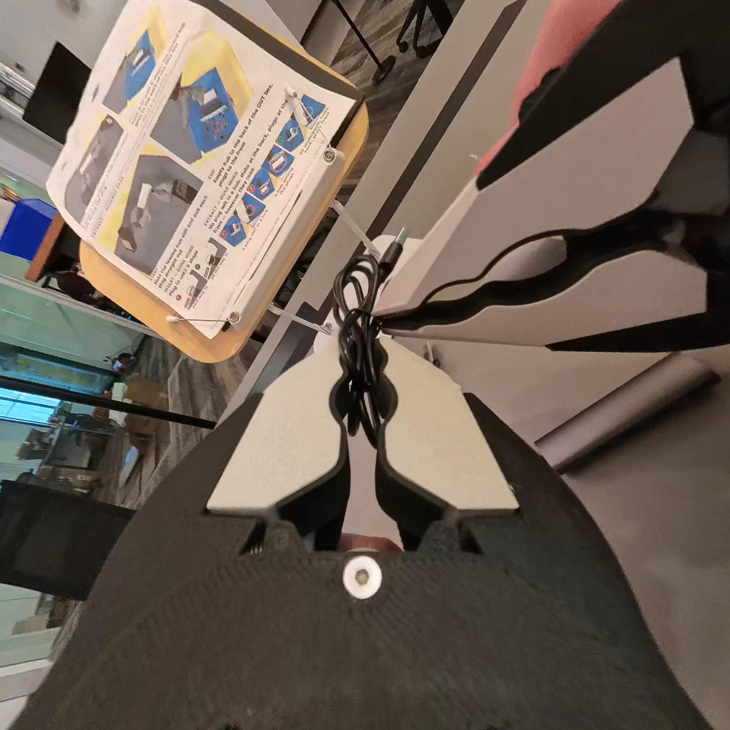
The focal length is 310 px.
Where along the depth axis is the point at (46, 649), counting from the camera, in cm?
Approx. 330.6 centimetres

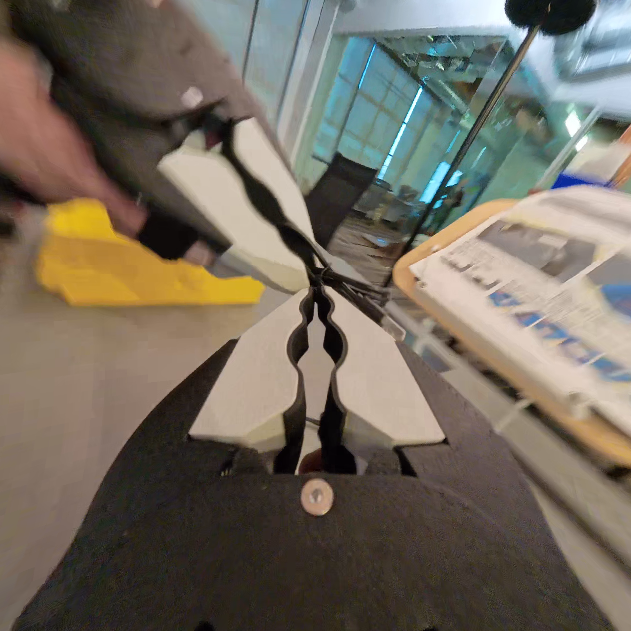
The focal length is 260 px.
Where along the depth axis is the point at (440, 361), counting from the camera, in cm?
Approx. 58.0 centimetres

